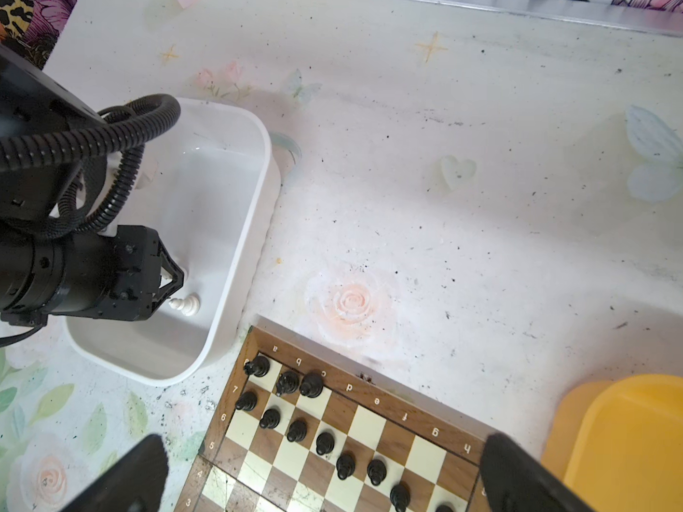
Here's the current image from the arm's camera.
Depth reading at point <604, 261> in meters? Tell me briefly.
Estimated at 0.290 m.
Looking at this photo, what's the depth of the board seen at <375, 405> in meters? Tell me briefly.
0.277 m.
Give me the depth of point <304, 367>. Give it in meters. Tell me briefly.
Around 0.294 m.
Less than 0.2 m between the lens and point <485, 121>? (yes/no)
no
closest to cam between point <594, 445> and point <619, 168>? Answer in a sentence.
It looks like point <594, 445> is nearer.
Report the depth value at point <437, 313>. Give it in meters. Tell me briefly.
Around 0.300 m.
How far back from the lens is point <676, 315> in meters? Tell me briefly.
Around 0.273 m.
